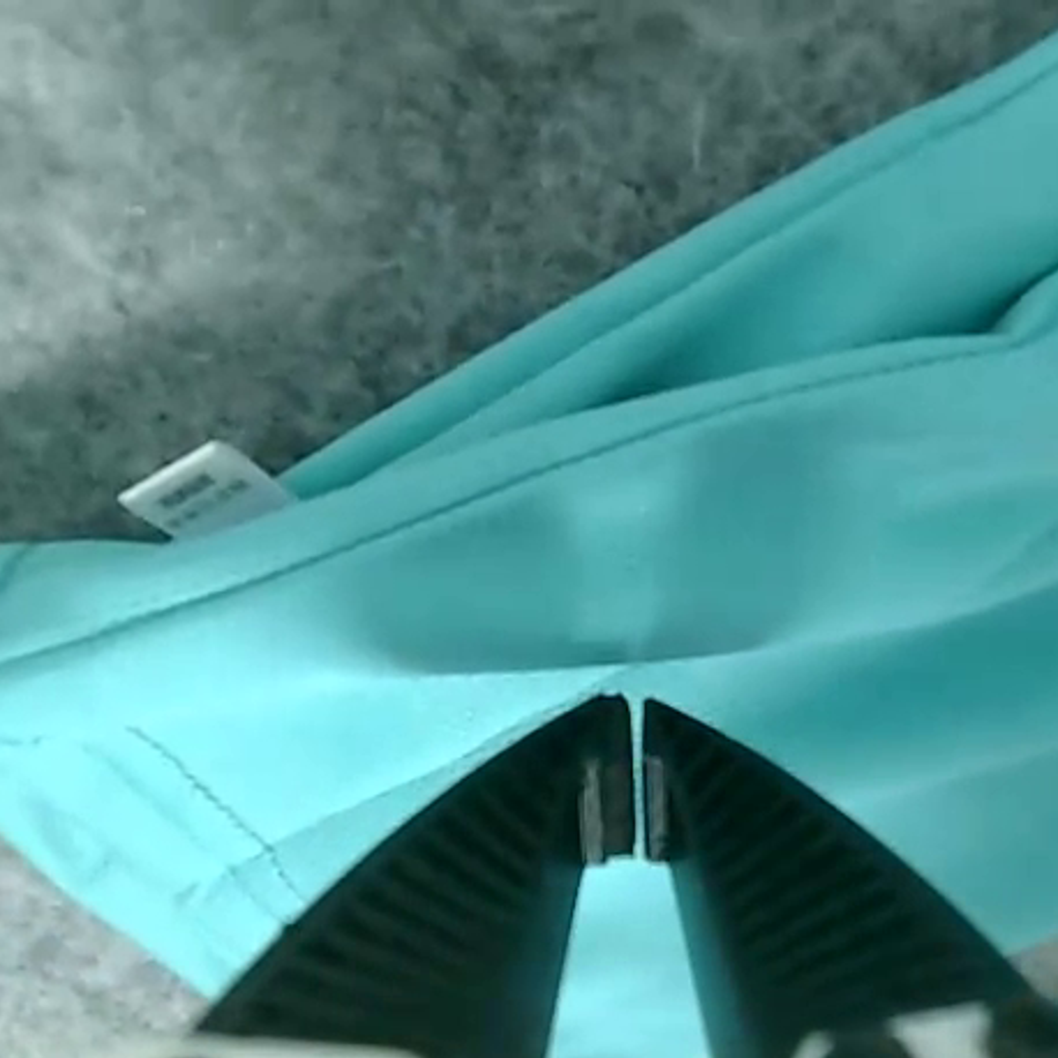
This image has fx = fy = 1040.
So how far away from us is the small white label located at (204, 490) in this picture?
12.6 centimetres
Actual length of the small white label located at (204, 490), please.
1.7 centimetres
